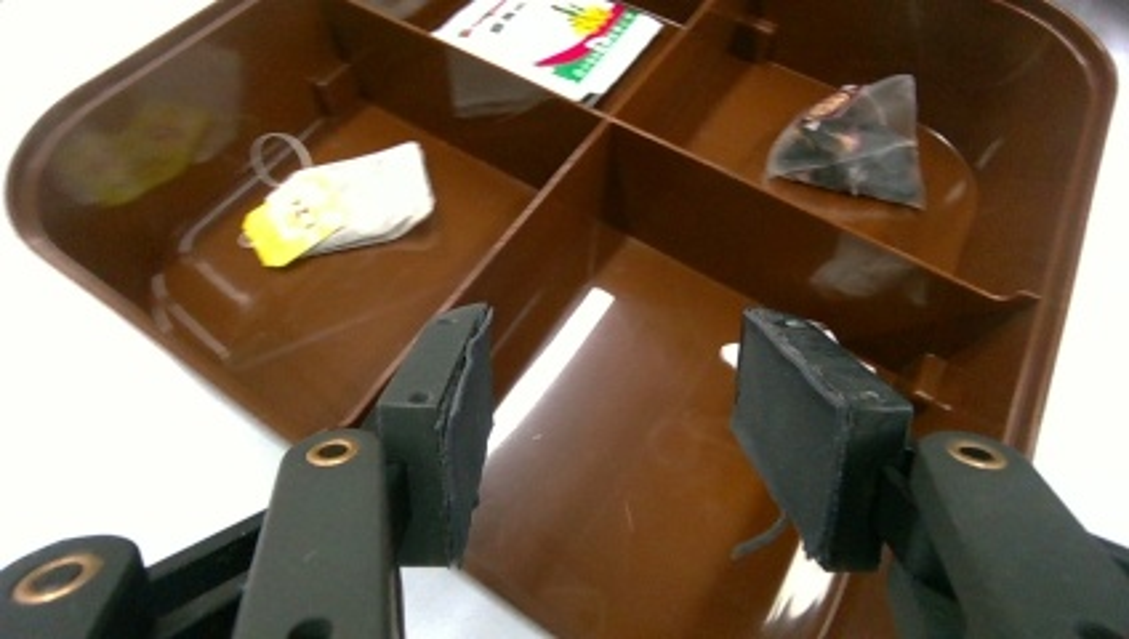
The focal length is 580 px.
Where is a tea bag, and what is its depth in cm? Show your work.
Location: (845, 150)
Edges: (845, 86), (845, 190)
Span in the image = 190 - 86 = 104 px
Actual span ≈ 3.7 cm
Distance from the camera = focal length * actual span / span in the image = 580 * 3.7 / 104 = 20.6 cm
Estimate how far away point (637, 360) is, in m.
0.189
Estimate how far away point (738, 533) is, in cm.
16.5
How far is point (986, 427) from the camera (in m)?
0.134
